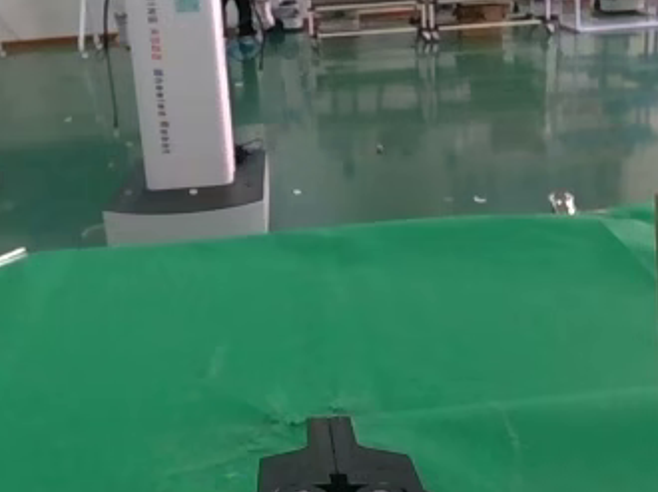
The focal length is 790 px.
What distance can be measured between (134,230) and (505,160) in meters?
1.78

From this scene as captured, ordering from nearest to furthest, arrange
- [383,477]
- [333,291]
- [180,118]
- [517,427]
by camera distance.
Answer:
[383,477], [517,427], [333,291], [180,118]

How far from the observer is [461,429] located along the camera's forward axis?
0.59 m

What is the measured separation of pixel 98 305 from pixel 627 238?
548mm

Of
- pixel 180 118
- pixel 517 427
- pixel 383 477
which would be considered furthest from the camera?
pixel 180 118

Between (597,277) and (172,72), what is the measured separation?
1784mm

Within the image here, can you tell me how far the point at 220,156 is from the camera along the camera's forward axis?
248.1 cm

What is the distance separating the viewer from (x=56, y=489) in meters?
0.55

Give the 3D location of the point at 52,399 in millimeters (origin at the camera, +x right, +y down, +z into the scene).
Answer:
(-227, 125, 644)

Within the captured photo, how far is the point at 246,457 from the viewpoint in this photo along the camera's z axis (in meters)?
0.57

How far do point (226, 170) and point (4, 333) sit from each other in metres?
1.80

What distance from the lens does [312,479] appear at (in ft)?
0.52

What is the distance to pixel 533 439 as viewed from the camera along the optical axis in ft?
1.89

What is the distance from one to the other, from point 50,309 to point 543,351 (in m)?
0.47

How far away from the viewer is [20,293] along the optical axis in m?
0.82

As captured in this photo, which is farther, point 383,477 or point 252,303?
point 252,303

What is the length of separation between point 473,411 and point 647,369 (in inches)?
5.76

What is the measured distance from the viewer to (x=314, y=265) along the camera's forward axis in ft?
2.75

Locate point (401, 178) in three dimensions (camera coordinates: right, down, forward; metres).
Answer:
(0.304, -0.291, 3.336)

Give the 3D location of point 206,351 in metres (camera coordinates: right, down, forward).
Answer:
(-0.109, 0.092, 0.698)

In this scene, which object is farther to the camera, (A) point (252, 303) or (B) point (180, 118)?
(B) point (180, 118)

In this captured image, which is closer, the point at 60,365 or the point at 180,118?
the point at 60,365

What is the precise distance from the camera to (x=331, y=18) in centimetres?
597.8
